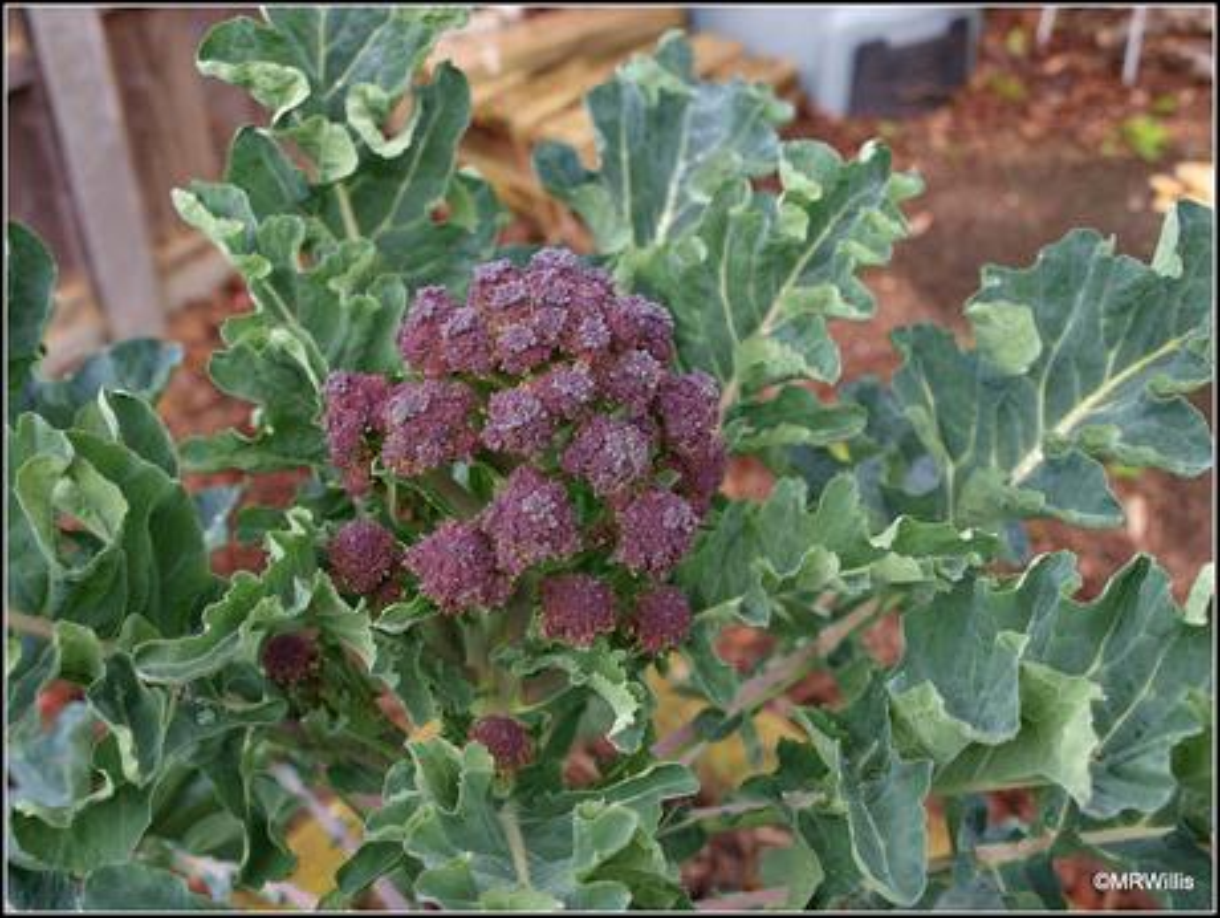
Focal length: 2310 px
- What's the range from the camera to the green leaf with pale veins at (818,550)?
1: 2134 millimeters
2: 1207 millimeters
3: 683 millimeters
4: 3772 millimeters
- 3
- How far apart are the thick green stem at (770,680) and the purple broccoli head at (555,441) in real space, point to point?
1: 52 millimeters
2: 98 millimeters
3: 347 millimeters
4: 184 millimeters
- 4
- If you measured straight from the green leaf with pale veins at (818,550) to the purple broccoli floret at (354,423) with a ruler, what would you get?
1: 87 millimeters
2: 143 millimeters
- 2
